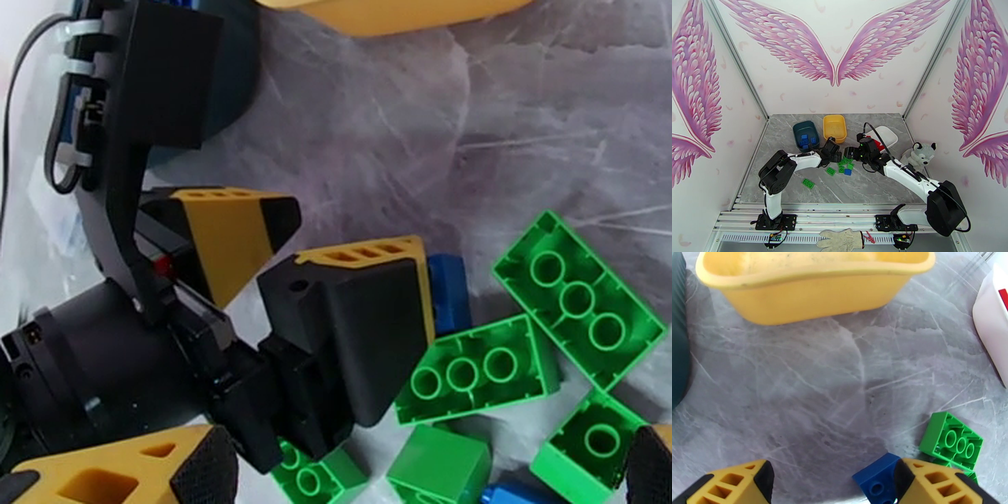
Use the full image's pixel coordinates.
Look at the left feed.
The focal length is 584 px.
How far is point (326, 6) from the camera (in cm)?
24.5
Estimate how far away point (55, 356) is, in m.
0.14
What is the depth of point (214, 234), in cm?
23.4
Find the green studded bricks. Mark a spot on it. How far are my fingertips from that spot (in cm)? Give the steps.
Where the fingertips would meet: pixel (437, 460), depth ≈ 9.0 cm
Green studded bricks: pixel (577, 299), depth ≈ 20.0 cm
Ahead = object depth - fingertip depth = 20.0 - 9.0 = 11.0 cm
Right of the fingertips ≈ 5.3 cm
Down from the fingertips ≈ -0.4 cm
Straight-line distance = sqrt(ahead^2 + right^2 + down^2) = sqrt(11.0^2 + 5.3^2 + (-0.4)^2) = 12.2 cm
